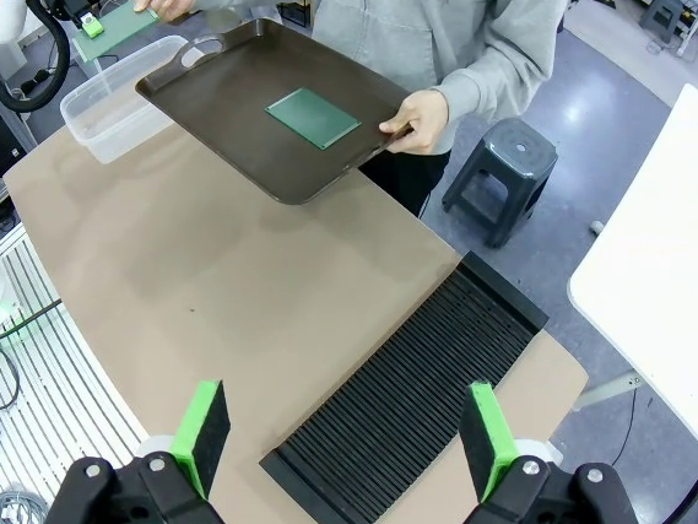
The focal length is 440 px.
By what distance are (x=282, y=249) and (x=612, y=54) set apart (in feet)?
10.35

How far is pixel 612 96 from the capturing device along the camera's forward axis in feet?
7.77

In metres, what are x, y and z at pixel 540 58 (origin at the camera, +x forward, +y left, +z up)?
(0.620, -0.314, 0.333)

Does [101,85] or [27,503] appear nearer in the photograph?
[27,503]

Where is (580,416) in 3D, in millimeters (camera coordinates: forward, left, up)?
(1512, -929, -610)

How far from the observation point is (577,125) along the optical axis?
2198 millimetres

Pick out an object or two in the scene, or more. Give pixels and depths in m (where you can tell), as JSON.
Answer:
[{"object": "tray", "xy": [228, 101], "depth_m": 0.644}, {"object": "dark grey stool", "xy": [515, 162], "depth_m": 1.516}, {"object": "rack", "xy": [411, 388], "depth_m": 0.652}, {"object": "tub", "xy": [118, 112]}]

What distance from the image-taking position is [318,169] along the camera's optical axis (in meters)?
0.58

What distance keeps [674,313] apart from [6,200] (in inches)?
103.83

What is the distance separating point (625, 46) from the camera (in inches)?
105.66

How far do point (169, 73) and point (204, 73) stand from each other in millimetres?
60

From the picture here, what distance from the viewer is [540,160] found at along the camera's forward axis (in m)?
1.53

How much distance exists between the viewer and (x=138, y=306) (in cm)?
70.1

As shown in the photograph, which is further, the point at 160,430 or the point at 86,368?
the point at 86,368

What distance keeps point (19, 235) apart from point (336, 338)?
2.821ft

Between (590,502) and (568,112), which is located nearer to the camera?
(590,502)

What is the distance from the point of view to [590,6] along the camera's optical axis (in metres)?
2.94

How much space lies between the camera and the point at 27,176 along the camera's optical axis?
2.659 ft
